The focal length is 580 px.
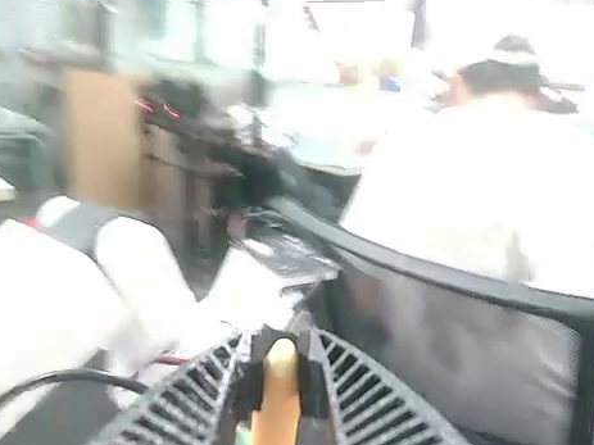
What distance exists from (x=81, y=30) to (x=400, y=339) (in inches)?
111.79

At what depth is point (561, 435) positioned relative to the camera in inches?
25.85

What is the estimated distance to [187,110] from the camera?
2888mm

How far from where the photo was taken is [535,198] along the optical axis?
27.51 inches

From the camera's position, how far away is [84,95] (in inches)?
111.70

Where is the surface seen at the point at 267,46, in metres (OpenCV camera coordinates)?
(-0.147, -0.880, 2.958)

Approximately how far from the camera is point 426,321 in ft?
2.392

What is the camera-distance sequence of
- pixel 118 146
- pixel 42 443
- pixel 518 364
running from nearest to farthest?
pixel 42 443, pixel 518 364, pixel 118 146

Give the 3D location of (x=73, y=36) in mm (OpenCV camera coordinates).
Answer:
(-1129, -941, 3035)

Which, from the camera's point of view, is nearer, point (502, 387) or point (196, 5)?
point (502, 387)

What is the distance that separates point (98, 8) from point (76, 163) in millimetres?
860

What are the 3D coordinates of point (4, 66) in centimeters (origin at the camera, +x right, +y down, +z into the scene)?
(-137.4, -73.5, 282.3)

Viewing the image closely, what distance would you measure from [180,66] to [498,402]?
2.910 m

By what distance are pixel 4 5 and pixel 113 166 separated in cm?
86.1

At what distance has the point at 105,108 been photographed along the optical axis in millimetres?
2897

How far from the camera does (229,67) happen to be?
308.9cm

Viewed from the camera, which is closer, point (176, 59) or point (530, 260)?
point (530, 260)

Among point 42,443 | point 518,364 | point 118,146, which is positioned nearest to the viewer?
point 42,443

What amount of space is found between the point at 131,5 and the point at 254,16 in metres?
0.723

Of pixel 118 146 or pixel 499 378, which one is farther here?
pixel 118 146

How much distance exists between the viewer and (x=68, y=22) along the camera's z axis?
300.4cm

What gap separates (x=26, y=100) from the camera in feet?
9.565

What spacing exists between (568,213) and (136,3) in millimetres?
3060
